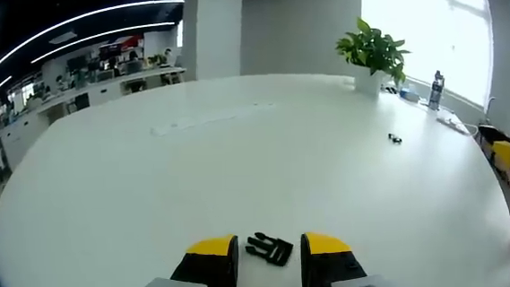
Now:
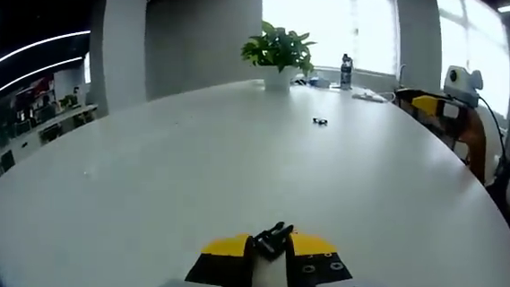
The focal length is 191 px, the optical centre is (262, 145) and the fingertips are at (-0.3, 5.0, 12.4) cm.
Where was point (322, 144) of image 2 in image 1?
[391, 165]
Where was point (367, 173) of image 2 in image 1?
[425, 209]
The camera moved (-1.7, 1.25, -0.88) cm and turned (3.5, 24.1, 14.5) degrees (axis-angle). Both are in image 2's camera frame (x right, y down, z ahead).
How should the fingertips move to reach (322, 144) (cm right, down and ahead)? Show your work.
In image 1: (391, 165)
Lens distortion: too large to triangulate
Estimated depth ≈ 30.7 cm
Right of the camera ≈ 9.9 cm
Down from the camera ≈ -0.2 cm
From the fingertips = (right, down, depth) - fingertips = (9.9, -0.2, 30.7) - (-0.3, 5.0, 12.4) = (10.2, -5.2, 18.3) cm
Would the fingertips close on that exact spot? no
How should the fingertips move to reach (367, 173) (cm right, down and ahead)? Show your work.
In image 1: (425, 209)
Lens distortion: too large to triangulate
Estimated depth ≈ 21.5 cm
Right of the camera ≈ 13.4 cm
Down from the camera ≈ 3.5 cm
From the fingertips = (right, down, depth) - fingertips = (13.4, 3.5, 21.5) - (-0.3, 5.0, 12.4) = (13.7, -1.5, 9.1) cm
Would the fingertips close on that exact spot? no
